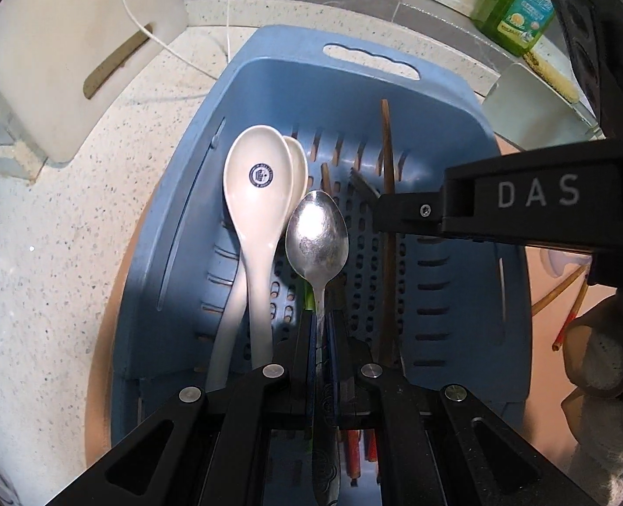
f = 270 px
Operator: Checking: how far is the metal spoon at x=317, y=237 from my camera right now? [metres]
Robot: Approximately 0.134 m.
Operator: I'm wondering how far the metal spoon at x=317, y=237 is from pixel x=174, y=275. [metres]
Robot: Approximately 0.071 m.
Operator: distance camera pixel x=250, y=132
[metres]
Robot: Approximately 0.143 m.
